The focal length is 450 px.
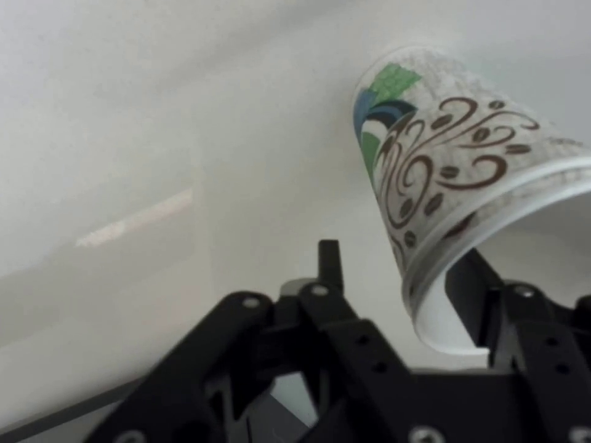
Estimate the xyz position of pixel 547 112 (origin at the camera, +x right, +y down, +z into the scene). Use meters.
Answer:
(0.144, -0.062, 0.253)

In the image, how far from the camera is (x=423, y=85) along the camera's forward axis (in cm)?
18.2

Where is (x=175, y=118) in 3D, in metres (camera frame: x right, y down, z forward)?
(-0.055, -0.048, 0.212)

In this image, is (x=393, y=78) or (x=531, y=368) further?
(x=393, y=78)

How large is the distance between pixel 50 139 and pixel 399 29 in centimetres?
16.4

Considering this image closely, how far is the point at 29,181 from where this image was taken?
22.0 cm

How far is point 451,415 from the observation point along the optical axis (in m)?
0.08

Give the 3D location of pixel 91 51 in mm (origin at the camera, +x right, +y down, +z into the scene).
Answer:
(-81, -68, 184)

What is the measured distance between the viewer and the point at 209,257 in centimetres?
28.1

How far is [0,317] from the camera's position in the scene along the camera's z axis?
279mm

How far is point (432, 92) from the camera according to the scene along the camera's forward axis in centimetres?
17.6

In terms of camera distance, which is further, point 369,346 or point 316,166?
point 316,166

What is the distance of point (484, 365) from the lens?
486 millimetres

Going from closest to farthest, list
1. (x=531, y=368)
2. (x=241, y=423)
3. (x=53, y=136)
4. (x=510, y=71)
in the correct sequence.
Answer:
(x=531, y=368), (x=241, y=423), (x=53, y=136), (x=510, y=71)

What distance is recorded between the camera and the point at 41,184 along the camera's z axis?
22.2 centimetres

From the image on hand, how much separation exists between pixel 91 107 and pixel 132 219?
0.07 meters

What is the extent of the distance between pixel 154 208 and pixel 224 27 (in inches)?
4.10

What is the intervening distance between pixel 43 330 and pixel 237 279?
0.13 m

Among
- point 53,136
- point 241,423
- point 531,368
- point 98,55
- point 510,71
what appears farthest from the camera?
point 510,71

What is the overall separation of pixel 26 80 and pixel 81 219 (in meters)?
0.08

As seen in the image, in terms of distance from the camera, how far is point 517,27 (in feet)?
0.70

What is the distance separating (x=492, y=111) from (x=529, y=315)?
0.250 ft
